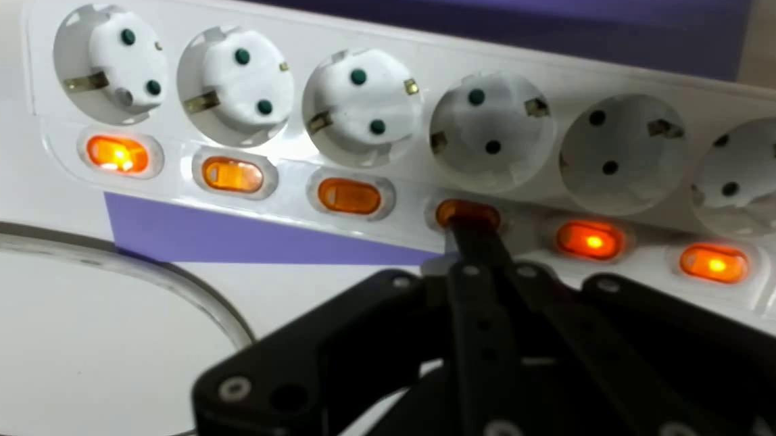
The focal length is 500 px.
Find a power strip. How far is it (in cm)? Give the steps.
Location: (297, 100)
Endpoints: (404, 245), (442, 36)
Size in the image = √((442 − 404)² + (245 − 36)²) = 212 px
True size ≈ 7.2 cm
Distance from the camera = focal length × true size ÷ size in the image = 500 × 7.2 ÷ 212 = 17.0 cm
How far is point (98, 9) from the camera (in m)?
0.161
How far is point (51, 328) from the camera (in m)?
0.250
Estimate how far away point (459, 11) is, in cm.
18.2
